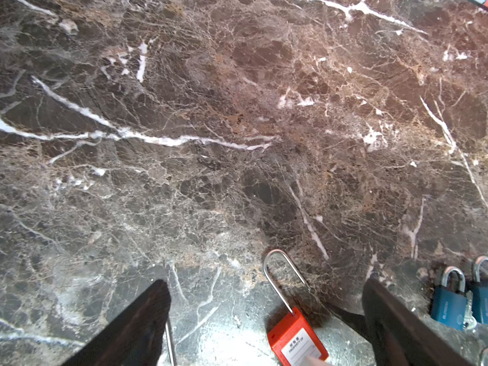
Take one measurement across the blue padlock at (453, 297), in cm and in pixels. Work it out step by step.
Actual span ≈ 3.8 cm
Opposite edges: (434, 294), (467, 300)
Span in the image = √((467 - 434)² + (300 - 294)²) = 34 px
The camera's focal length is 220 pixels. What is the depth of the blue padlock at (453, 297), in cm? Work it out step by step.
Depth = focal length · actual span / span in the image = 220 · 3.8 / 34 = 24.6 cm
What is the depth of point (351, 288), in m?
0.236
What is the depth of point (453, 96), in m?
0.294
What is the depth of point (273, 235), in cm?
22.5
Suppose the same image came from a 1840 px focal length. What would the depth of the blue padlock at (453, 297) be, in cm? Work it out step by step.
Depth = focal length · actual span / span in the image = 1840 · 3.8 / 34 = 205.6 cm
